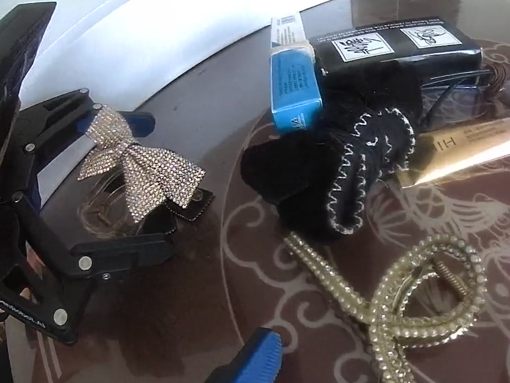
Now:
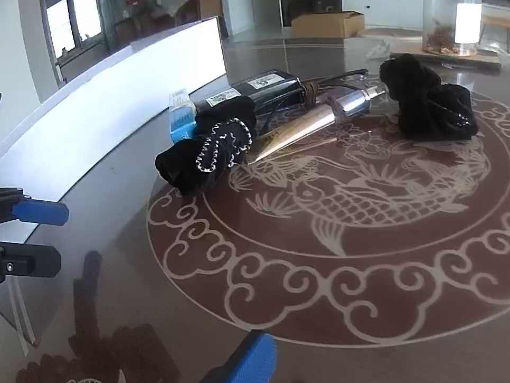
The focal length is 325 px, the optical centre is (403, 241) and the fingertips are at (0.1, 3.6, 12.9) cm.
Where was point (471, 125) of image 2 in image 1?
out of view
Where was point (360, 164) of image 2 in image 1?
out of view
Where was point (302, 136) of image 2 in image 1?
[491, 158]
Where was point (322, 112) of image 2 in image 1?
out of view
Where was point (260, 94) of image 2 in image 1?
[425, 60]
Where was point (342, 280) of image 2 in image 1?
out of view
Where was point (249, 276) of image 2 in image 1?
out of view
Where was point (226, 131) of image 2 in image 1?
[378, 132]
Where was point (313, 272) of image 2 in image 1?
out of view
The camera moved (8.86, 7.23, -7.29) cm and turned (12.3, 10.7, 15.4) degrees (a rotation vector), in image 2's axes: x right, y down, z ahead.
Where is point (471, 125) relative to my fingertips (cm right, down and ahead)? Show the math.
Match in image 1: out of view, so can't triangulate
Depth by eye ≈ 24.0 cm
Right of the camera ≈ 5.3 cm
Down from the camera ≈ -9.1 cm
Offset = (right, down, depth) - fingertips = (5.3, -9.1, 24.0) - (0.1, 3.6, 12.9) = (5.2, -12.7, 11.1) cm
Would the fingertips close on that exact spot? no
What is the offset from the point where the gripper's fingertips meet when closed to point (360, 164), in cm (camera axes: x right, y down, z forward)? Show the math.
Match in image 1: out of view, so can't triangulate
Depth by eye ≈ 22.9 cm
Right of the camera ≈ -3.1 cm
Down from the camera ≈ -5.6 cm
Offset = (right, down, depth) - fingertips = (-3.1, -5.6, 22.9) - (0.1, 3.6, 12.9) = (-3.2, -9.2, 10.0) cm
Would the fingertips close on that exact spot? no
